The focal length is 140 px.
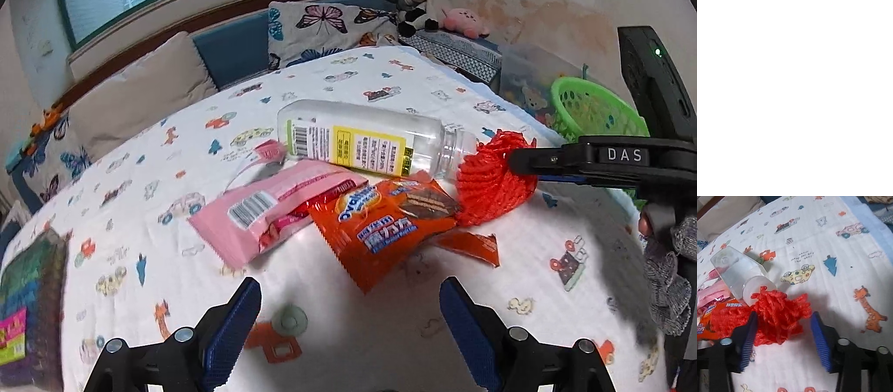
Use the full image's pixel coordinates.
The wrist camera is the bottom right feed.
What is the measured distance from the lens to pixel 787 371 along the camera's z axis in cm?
12.9

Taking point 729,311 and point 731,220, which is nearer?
point 729,311

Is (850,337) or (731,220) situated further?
(731,220)

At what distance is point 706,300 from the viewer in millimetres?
216

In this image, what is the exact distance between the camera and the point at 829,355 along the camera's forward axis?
0.240 ft

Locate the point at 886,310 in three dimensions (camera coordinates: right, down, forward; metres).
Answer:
(0.089, 0.018, 0.114)

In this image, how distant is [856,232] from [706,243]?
1301 millimetres

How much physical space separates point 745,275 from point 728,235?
31.5cm

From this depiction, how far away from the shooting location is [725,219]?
0.869 m

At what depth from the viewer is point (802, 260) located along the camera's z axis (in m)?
0.192

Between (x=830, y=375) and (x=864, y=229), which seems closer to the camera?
(x=830, y=375)

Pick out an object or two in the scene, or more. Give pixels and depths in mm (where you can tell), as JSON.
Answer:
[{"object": "clear plastic bottle", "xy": [740, 273]}, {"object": "orange snack wrapper", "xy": [708, 323]}, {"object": "pink wrapper", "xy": [704, 298], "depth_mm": 216}, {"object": "red mesh net", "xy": [781, 314]}]

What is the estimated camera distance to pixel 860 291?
0.446 ft

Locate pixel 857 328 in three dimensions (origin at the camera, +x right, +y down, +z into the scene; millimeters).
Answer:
(60, 34, 121)

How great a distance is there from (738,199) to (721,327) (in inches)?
40.86

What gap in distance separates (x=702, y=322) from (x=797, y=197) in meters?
0.359

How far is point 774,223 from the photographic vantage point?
0.930 ft

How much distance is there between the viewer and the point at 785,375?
0.128 m
